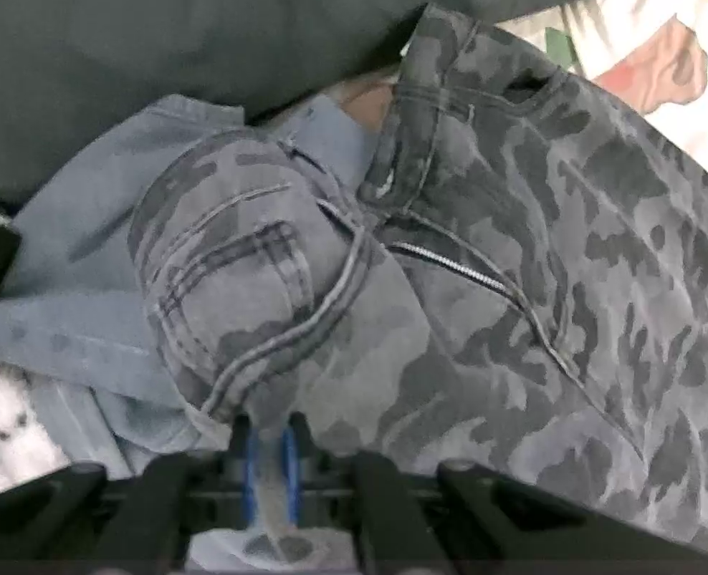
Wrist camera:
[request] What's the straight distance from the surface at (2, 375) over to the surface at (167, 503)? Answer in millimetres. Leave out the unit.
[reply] 269
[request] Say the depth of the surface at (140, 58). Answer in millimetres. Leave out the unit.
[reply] 290
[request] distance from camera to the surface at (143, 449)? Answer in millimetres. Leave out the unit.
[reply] 289
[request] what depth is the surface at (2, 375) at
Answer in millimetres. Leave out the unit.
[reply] 272
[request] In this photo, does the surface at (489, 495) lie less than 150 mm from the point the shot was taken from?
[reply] Yes.
